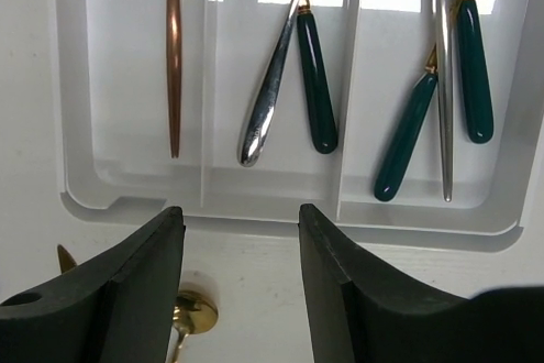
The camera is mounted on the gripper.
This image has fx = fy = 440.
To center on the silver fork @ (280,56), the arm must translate right.
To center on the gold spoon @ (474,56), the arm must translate right.
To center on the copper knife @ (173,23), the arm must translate left.
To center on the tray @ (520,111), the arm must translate right.
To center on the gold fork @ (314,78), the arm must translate right.
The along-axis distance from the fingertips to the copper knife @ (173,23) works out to 5.7 in.
